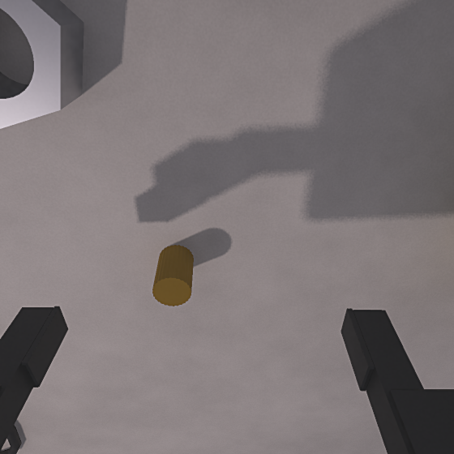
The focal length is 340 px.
Which of the nut and the cap sits nearer to my fingertips?
A) the nut
B) the cap
Answer:
B
Given the gripper's current pointing direction, how far ahead of the fingertips is point column 254, row 223?
A) 3.3cm
B) 4.6cm
Answer:
B
What's the approach distance from the fingertips to point column 320, row 212?
A) 4.8cm
B) 2.3cm
Answer:
A
Tell me the sideways distance I'd have to cover to line up with point column 420, row 289.
A) right 10.7cm
B) left 10.7cm
Answer:
A
